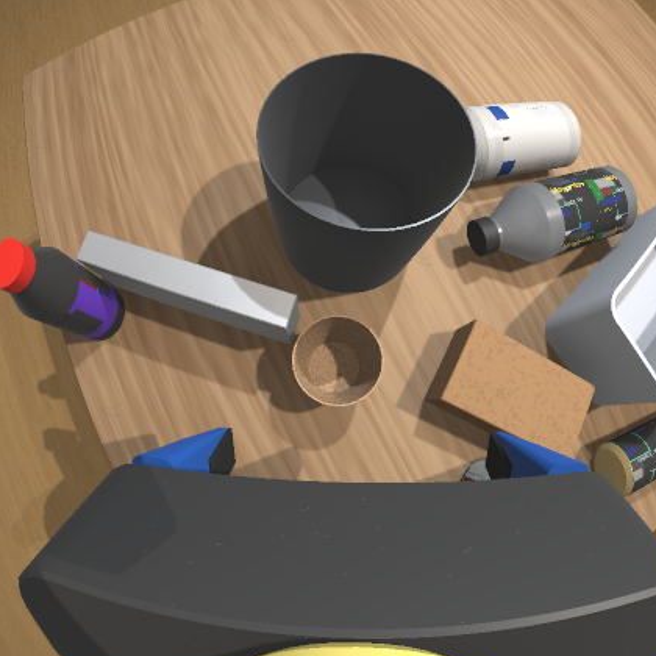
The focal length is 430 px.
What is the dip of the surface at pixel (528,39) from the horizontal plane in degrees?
0 deg.
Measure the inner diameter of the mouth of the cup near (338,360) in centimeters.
6 cm.
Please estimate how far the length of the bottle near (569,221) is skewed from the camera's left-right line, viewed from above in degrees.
19 deg.
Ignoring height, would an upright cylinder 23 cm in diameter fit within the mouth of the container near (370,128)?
No.
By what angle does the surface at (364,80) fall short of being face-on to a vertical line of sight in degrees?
89 deg.
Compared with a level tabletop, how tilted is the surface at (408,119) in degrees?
89 deg.
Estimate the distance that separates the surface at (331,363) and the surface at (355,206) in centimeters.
13 cm.
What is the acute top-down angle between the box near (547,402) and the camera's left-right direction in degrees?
28 deg.
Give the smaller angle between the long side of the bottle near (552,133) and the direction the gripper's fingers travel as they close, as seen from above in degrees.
18 deg.
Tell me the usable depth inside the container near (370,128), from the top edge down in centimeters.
13 cm.
